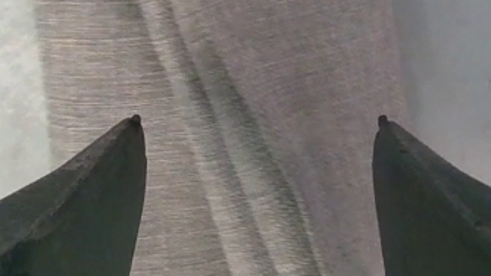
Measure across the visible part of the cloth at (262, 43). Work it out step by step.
Actual span ≈ 9.6 cm
Endpoints: (45, 72), (393, 27)
Span in pixels = sqrt((393 - 45)^2 + (72 - 27)^2) = 351 px
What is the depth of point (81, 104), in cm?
17.7
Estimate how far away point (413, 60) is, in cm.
19.1
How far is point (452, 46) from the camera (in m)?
0.189
